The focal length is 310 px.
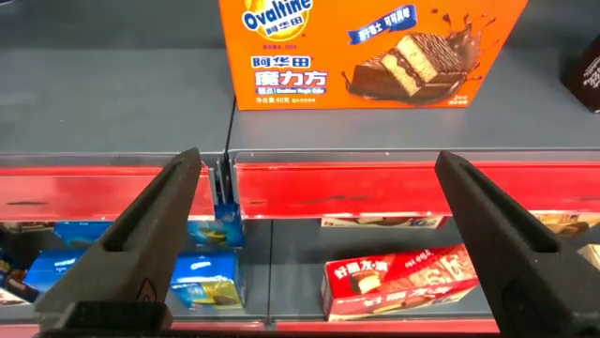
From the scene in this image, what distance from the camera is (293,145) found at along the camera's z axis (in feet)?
0.673

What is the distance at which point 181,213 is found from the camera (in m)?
0.100

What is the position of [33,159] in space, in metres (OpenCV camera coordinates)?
(-0.174, -0.006, 0.200)

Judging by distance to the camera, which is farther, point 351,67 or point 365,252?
point 365,252

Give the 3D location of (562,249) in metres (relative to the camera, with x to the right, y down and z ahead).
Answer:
(0.066, 0.020, 0.076)

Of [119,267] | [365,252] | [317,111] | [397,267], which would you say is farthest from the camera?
[365,252]

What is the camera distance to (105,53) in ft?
0.898

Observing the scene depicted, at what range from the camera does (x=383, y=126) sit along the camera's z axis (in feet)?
0.712

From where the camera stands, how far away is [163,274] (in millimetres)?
87

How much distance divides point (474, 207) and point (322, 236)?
49.9 cm

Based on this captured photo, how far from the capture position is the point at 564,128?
219 mm

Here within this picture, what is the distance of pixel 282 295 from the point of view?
1.703 ft

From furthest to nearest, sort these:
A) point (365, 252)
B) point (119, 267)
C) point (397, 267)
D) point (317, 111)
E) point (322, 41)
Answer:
point (365, 252)
point (397, 267)
point (317, 111)
point (322, 41)
point (119, 267)

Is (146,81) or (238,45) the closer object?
(238,45)

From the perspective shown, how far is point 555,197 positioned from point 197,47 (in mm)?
309

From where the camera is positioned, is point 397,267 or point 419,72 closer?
point 419,72

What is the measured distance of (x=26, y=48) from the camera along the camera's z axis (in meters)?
0.283

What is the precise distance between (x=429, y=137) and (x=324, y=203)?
0.280 feet

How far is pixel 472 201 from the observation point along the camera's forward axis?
0.321 ft

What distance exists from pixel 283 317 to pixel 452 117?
41.6 cm

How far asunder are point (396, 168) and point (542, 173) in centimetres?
10.1

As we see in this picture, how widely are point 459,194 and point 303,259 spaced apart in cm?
47.9

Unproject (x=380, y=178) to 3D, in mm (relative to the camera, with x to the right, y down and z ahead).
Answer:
(54, 7, 203)
